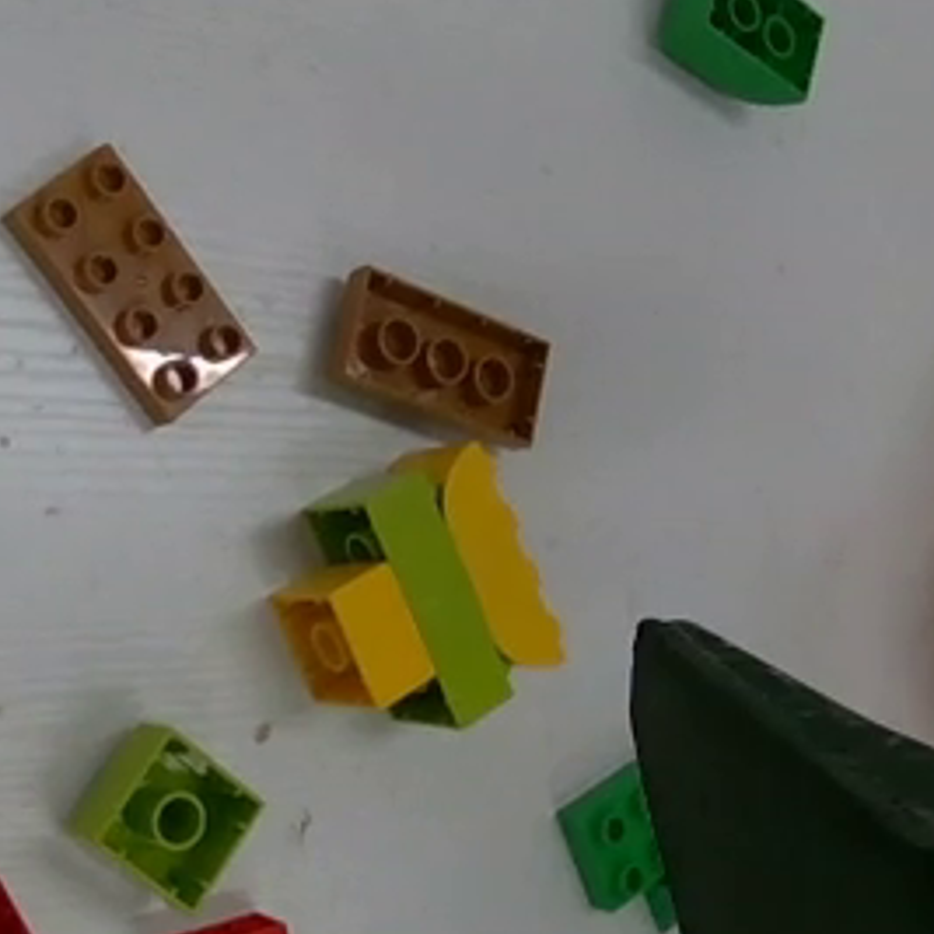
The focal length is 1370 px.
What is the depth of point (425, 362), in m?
0.369
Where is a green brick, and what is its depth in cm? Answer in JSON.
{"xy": [162, 813], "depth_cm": 32.3}
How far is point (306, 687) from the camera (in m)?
0.357
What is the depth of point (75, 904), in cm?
32.4
